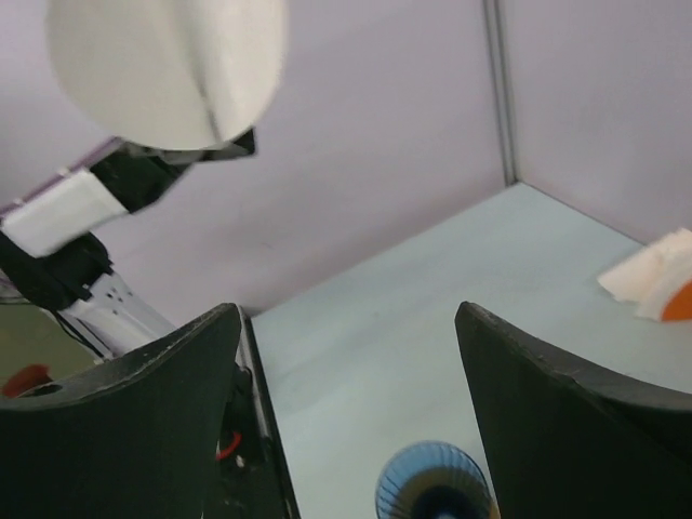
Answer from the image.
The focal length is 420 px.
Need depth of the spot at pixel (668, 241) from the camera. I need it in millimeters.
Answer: approx. 593mm
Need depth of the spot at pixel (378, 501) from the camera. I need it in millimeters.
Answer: approx. 364mm
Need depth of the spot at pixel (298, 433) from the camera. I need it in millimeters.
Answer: approx. 672mm
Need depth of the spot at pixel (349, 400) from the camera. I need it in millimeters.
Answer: approx. 689mm
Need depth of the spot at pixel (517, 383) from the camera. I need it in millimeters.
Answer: approx. 95mm
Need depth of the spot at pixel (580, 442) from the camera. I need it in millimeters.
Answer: approx. 69mm
